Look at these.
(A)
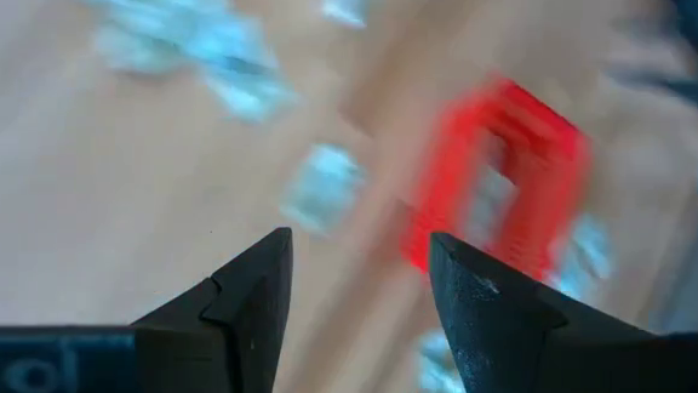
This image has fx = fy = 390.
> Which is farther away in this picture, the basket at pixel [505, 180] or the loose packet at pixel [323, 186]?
Of the two, the basket at pixel [505, 180] and the loose packet at pixel [323, 186], the farther is the basket.
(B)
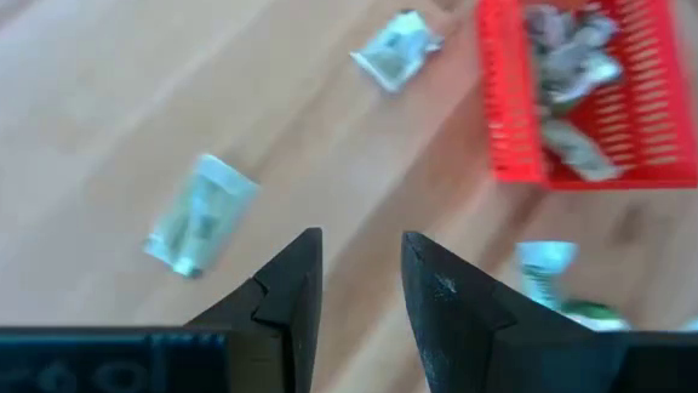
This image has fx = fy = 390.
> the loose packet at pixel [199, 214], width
The estimated width of the loose packet at pixel [199, 214] is 3.6 cm.
